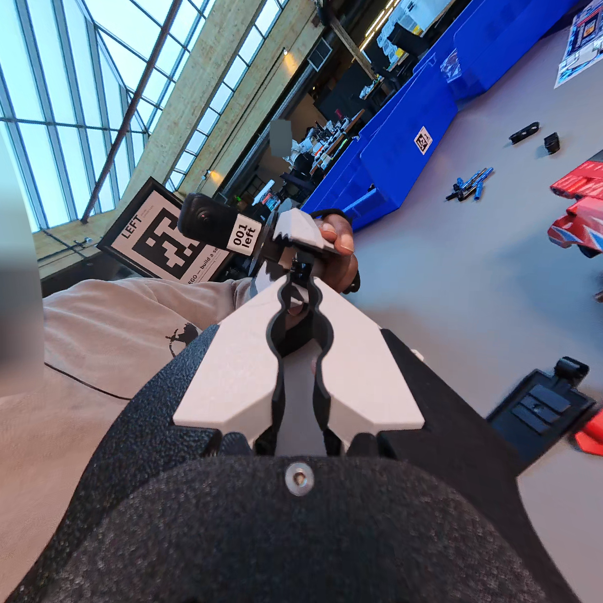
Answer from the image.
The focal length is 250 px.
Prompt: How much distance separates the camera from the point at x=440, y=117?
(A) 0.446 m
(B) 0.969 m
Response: (A) 0.446 m

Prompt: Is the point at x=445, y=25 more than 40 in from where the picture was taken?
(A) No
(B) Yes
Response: (B) Yes

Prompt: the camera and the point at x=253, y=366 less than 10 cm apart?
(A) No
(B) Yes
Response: (B) Yes

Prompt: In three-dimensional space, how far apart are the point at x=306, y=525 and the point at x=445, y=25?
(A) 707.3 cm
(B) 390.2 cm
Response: (B) 390.2 cm

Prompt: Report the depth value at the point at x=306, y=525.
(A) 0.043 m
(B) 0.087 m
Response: (A) 0.043 m

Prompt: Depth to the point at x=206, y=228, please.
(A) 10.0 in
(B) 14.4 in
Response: (A) 10.0 in

